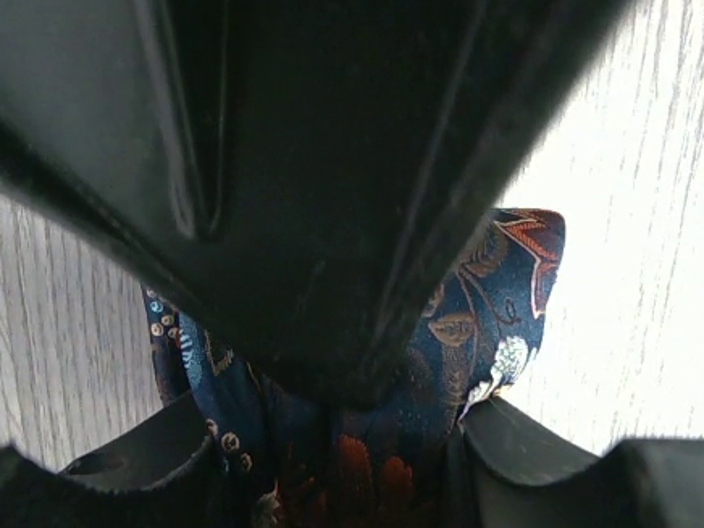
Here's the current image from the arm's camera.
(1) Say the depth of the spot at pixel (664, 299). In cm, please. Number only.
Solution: 16.0
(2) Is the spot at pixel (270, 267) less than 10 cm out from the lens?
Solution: yep
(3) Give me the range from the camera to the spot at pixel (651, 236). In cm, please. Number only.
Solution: 15.5
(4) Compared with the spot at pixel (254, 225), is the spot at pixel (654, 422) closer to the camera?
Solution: nope
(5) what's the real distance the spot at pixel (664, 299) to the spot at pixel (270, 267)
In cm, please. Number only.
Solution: 12.7
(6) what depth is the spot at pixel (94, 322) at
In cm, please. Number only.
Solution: 15.0
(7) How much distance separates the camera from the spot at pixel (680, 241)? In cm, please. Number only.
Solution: 15.6
